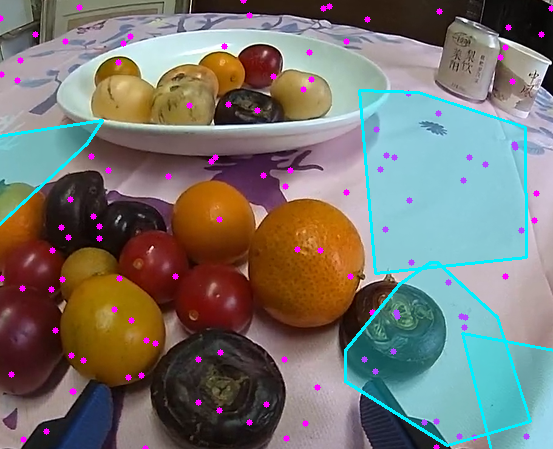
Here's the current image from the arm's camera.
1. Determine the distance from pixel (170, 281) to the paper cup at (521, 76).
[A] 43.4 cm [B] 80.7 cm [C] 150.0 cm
A
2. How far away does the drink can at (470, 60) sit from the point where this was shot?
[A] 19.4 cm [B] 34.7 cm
B
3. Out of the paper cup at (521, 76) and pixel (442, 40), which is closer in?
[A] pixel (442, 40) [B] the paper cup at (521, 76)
B
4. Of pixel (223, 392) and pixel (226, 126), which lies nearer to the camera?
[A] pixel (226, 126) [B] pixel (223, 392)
B
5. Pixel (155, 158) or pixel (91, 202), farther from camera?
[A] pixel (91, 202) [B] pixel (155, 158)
B
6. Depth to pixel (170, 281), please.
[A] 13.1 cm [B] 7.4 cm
A
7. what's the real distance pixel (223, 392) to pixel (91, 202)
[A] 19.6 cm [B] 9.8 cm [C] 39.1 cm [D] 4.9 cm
B
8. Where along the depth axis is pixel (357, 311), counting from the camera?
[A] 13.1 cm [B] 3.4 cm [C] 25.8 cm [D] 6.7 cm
A
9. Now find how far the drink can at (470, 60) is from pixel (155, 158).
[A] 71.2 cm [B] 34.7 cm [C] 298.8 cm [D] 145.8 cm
B
